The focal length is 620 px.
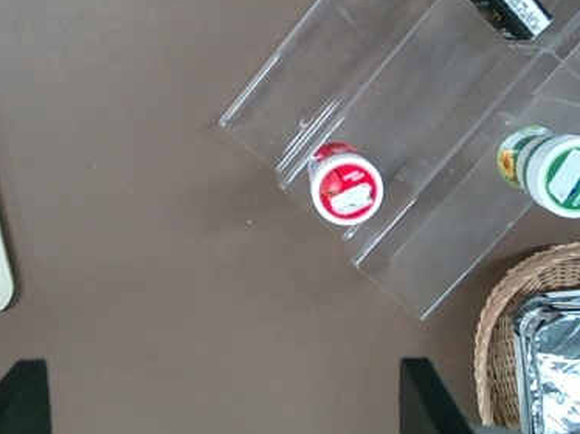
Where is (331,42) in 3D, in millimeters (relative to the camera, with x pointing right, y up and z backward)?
(40, 170, -587)

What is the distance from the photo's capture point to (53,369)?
67.9 centimetres

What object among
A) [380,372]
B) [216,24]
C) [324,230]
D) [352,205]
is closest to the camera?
[352,205]

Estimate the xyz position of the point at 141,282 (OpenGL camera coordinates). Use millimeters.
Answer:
(-157, -69, -657)

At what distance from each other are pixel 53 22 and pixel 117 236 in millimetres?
225

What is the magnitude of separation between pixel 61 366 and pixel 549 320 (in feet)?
1.646

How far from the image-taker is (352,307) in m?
0.670

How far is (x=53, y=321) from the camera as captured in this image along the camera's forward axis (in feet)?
2.192

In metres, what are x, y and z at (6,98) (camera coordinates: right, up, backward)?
(-0.283, 0.118, -0.599)

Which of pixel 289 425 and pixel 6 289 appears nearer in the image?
pixel 6 289

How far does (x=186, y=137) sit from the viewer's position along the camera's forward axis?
613 mm

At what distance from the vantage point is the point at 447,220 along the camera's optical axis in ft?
2.066

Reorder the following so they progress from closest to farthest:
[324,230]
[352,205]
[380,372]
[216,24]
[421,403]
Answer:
[421,403]
[352,205]
[216,24]
[324,230]
[380,372]

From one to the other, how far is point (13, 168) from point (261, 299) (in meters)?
0.291

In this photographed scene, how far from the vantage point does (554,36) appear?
0.507m

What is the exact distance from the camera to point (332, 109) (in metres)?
0.606

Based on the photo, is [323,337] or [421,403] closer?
[421,403]

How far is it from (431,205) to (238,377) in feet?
0.917

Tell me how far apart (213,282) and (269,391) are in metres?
0.139

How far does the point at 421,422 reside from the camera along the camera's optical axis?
12.6 cm

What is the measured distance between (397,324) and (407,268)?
67 millimetres

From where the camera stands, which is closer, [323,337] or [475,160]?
[475,160]

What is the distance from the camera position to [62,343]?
674 mm
